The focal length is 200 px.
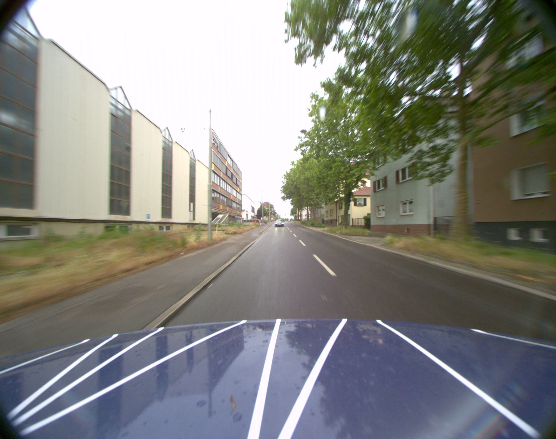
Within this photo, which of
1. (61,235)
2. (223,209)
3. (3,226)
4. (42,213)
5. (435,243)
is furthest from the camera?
(223,209)

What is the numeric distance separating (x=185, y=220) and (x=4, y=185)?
1533 cm

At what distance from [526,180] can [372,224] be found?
50.8 feet

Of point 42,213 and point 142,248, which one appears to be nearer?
point 142,248

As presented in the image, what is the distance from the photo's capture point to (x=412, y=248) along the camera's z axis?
7836mm

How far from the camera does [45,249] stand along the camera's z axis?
9.06 meters

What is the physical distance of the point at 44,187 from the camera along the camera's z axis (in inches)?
377

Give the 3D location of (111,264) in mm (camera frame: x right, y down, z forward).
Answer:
(-4679, 1202, 5434)

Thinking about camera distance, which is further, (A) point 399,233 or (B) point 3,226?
(A) point 399,233

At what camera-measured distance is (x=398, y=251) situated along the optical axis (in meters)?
8.59

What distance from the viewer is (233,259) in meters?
8.18

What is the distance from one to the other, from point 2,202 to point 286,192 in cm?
5335

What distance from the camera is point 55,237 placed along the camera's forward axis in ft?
32.8

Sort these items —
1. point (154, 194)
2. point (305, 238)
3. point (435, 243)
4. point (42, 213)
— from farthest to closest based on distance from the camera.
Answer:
point (154, 194) → point (305, 238) → point (42, 213) → point (435, 243)

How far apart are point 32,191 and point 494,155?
23.3 meters

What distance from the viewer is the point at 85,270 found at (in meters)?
5.02

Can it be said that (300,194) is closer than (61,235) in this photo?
No

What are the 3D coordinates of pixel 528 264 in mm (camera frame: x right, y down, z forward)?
(6338, 1096, 4961)

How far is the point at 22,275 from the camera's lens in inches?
244

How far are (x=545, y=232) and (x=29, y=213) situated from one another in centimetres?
2339

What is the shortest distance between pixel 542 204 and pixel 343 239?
9259 millimetres

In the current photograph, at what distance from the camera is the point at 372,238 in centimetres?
1586

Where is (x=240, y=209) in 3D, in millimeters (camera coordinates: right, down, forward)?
(-11150, -3629, 56036)
